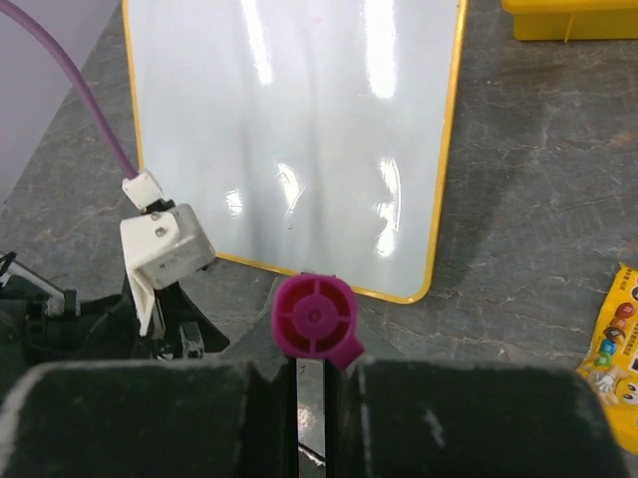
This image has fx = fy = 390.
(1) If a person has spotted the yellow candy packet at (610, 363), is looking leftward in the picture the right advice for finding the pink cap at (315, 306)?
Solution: yes
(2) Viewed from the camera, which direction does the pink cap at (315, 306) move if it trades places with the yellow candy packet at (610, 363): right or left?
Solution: right
